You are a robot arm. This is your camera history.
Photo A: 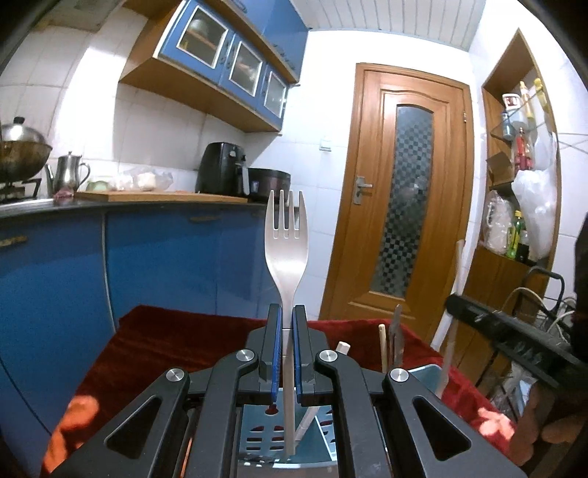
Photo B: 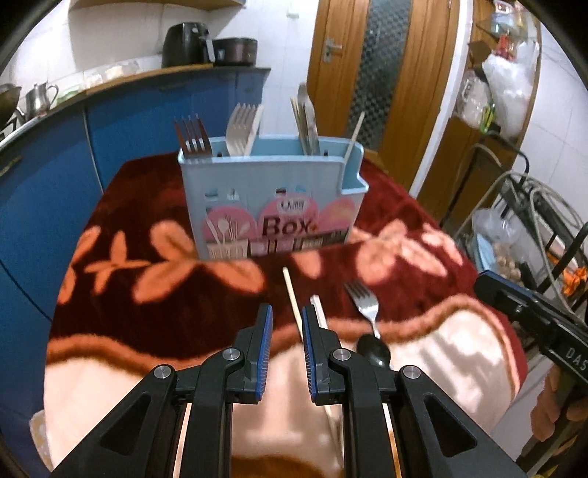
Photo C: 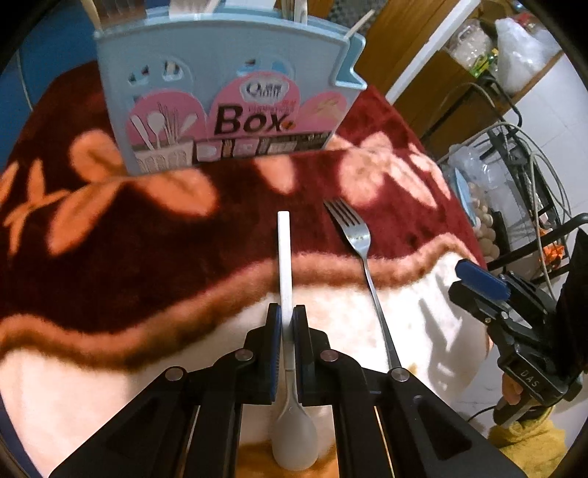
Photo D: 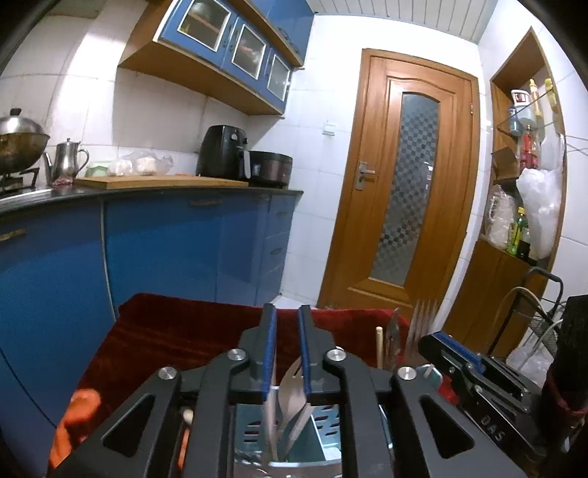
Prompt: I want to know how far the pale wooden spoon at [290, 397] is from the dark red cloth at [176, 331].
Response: Approx. 24.8 centimetres

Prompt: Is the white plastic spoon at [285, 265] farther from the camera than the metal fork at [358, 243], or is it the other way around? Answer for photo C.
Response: The metal fork

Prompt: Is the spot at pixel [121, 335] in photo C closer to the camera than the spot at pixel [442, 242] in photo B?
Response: Yes

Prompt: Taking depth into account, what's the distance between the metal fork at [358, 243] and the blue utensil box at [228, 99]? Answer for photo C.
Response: Approx. 12.8 centimetres

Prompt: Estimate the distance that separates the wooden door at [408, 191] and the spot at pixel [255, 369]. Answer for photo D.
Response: Approx. 142.7 centimetres

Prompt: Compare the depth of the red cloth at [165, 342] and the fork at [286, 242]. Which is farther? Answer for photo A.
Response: The red cloth

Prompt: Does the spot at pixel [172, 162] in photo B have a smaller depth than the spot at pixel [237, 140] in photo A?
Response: Yes

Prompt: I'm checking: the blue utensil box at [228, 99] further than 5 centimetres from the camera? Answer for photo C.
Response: Yes

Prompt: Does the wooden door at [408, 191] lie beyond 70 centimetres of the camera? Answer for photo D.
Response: Yes

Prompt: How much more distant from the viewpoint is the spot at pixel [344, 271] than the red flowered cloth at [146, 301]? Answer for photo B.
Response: Approx. 5.6 centimetres

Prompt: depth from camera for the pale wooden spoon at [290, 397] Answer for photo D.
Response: Approx. 13.3 centimetres

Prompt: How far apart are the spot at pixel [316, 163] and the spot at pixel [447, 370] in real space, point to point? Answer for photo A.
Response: Approx. 143.9 centimetres

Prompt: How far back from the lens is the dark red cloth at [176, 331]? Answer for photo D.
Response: Approx. 30.6 centimetres

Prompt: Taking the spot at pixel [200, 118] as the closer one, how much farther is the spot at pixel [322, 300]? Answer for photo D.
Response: Approx. 49.6 centimetres

